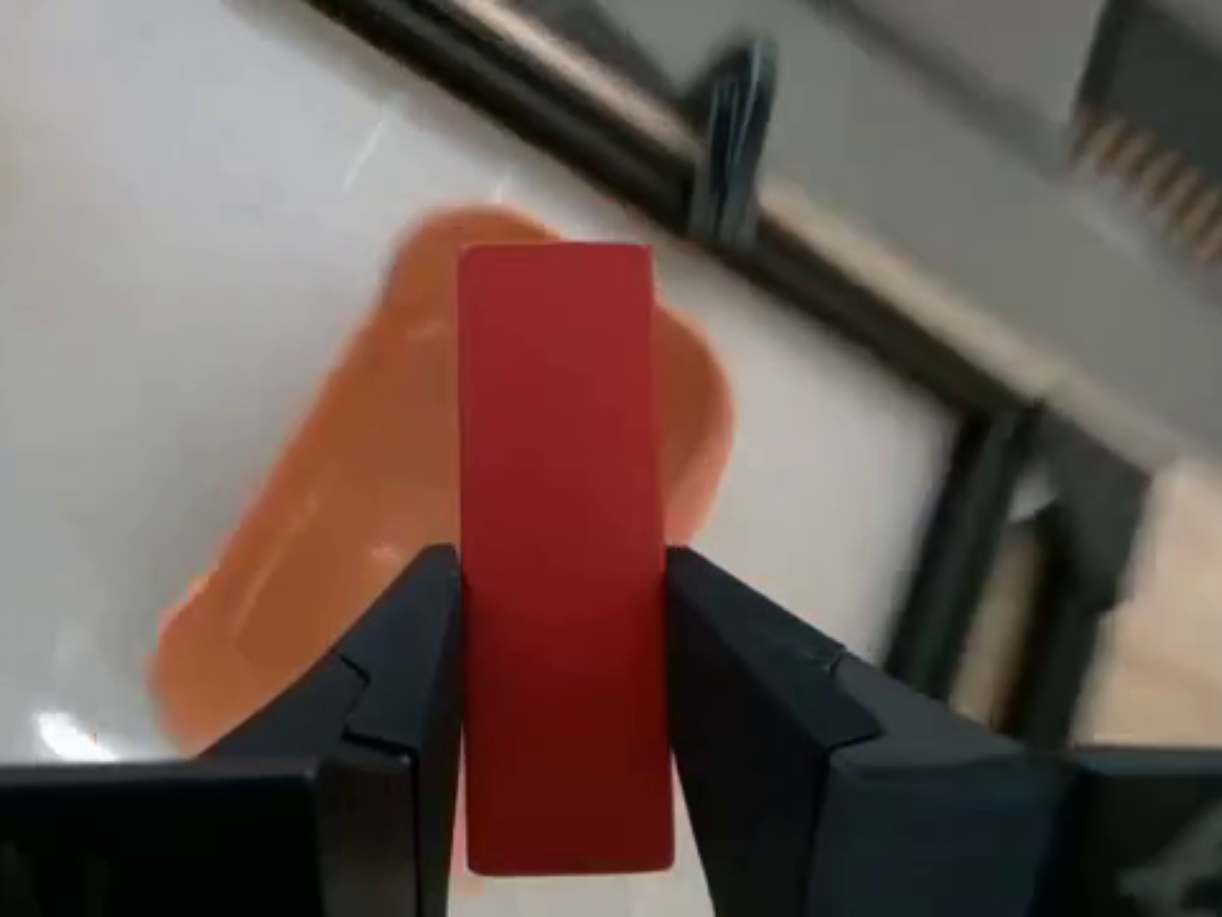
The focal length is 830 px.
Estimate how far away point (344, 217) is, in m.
0.271
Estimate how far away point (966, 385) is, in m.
0.305
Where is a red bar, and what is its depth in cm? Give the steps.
Location: (568, 801)
Opposite edges: (462, 562), (663, 555)
Apparent span = sqrt((663 - 462)^2 + (562 - 555)^2) = 201 px
Physical span: about 2.2 cm
Depth = focal length * physical span / apparent span = 830 * 2.2 / 201 = 9.1 cm
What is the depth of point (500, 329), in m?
0.094
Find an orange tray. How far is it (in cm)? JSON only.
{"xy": [355, 508], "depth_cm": 25.2}
